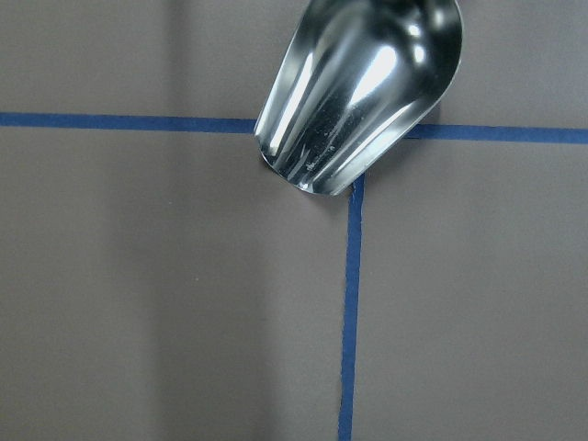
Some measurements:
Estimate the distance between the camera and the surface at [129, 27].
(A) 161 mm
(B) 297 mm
B
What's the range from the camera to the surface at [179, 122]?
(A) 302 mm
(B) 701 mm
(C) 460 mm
A
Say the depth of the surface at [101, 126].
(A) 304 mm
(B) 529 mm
A
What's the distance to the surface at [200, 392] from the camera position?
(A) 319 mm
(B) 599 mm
A
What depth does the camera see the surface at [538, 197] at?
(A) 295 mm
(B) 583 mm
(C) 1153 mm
A
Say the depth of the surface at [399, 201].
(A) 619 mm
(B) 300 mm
B
